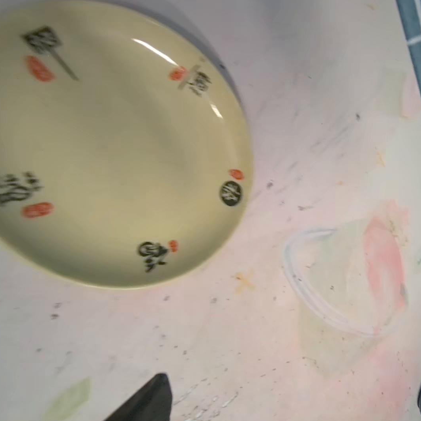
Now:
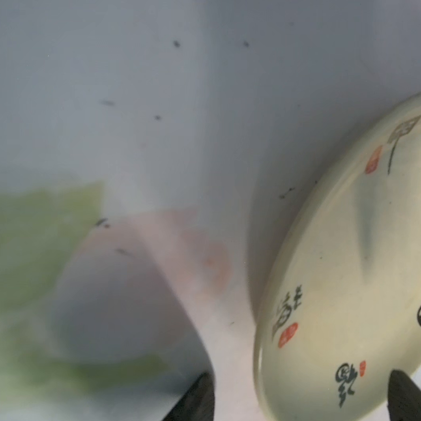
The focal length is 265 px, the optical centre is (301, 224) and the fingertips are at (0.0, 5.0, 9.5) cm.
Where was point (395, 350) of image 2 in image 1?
[206, 228]
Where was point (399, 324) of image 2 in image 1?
[202, 208]
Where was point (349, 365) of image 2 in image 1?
[154, 244]
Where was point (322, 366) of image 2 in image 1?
[112, 243]
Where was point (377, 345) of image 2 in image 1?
[184, 227]
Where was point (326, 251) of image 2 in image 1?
[41, 143]
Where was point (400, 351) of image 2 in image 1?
[211, 228]
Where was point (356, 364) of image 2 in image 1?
[164, 243]
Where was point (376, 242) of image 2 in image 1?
[124, 140]
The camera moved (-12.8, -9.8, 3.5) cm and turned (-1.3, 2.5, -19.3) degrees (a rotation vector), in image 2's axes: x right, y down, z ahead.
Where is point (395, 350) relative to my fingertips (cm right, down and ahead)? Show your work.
In image 1: (206, 228)
Lens distortion: small
With the camera's turn undone = (206, 228) rotated by (1.3, -2.5, 19.3) degrees = (198, 188)
Shift in x = 198 − 395 = -197 px
Pixels from centre = 198 − 301 = -103 px
Depth = (focal length × move right − pixels from centre × move ahead) ÷ shift = (265 × (-12.8) − (-103) × 3.5) ÷ (-197) = (-3392 − (-360.5)) ÷ (-197) = -3031.5 ÷ (-197) = 15.4 cm
Right of the camera ≈ 5.5 cm
Down from the camera ≈ 6.8 cm
Offset = (right, down, depth) − fingertips = (5.5, 6.8, 15.4) − (0.0, 5.0, 9.5) = (5.5, 1.8, 5.9) cm
Between the fingers? no
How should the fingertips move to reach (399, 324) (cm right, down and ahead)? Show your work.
In image 1: (202, 208)
Lens distortion: small
With the camera's turn undone = (202, 208) rotated by (1.3, -2.5, 19.3) degrees = (201, 167)
Shift in x = 201 − 399 = -198 px
Pixels from centre = 201 − 301 = -100 px
Depth = (focal length × move right − pixels from centre × move ahead) ÷ shift = (265 × (-12.8) − (-100) × 3.5) ÷ (-198) = (-3392 − (-350)) ÷ (-198) = -3042 ÷ (-198) = 15.4 cm
Right of the camera ≈ 5.7 cm
Down from the camera ≈ 5.4 cm
Offset = (right, down, depth) − fingertips = (5.7, 5.4, 15.4) − (0.0, 5.0, 9.5) = (5.7, 0.4, 5.9) cm
Between the fingers? no
